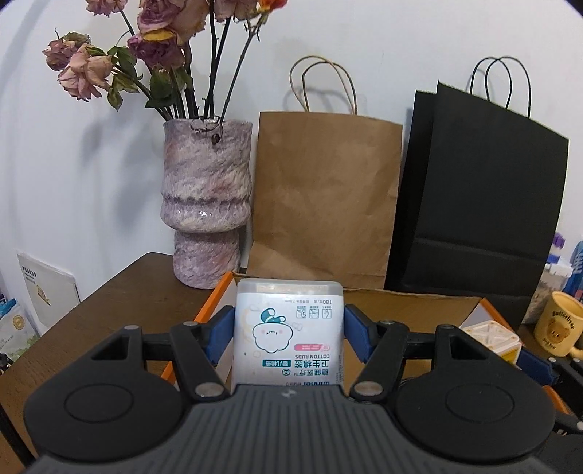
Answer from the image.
Please report the distance between the lens and point (449, 168). Tell me briefly. -> Somewhere near 281 mm.
Please report the distance between the lens and point (188, 379). Tell me briefly. -> Somewhere near 62 mm.
Please report the distance between the lens and point (324, 338). Tell me briefly. -> Somewhere near 129 mm.
Please report the distance between the lens and point (310, 69). Tell me briefly. -> Somewhere near 359 mm.
Please report the distance between the lens and point (389, 226). Tell me briefly. -> Somewhere near 359 mm.
Please report the distance between the lens and point (217, 74). Tell me briefly. -> Somewhere near 377 mm.
Tell me the distance between the camera and point (342, 199). Tell me briefly. -> Around 356 mm.
